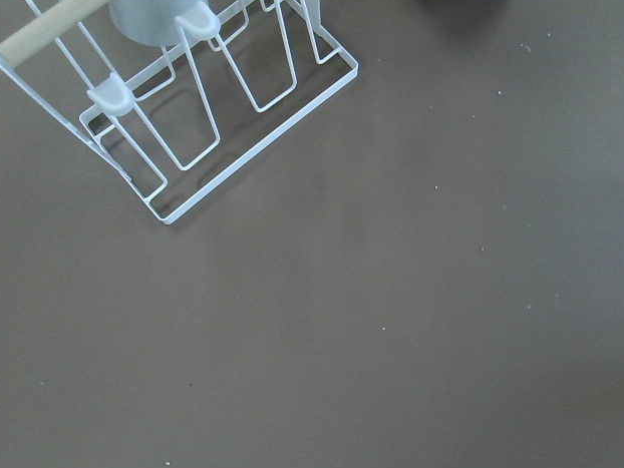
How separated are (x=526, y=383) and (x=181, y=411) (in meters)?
0.279

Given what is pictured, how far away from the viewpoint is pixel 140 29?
1.143 feet

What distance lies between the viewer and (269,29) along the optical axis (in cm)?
45.4

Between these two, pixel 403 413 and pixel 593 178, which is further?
pixel 593 178

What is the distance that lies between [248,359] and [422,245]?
17.6 centimetres

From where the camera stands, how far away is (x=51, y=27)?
0.260m

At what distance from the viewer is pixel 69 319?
0.397 metres

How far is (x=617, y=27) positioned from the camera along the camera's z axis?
1.452 feet

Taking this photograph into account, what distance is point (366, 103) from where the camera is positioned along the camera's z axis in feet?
1.422

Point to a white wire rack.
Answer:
[214,124]

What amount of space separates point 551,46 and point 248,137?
299mm

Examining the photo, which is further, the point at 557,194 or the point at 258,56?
the point at 258,56

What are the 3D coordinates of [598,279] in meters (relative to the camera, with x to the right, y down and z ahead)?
(0.240, 0.038, 0.389)

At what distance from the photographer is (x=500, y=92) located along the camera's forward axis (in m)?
0.431

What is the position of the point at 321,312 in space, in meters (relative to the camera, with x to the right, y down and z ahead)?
(0.008, 0.066, 0.391)

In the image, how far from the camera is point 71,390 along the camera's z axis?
1.259 ft

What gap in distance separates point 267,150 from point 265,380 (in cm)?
20.1
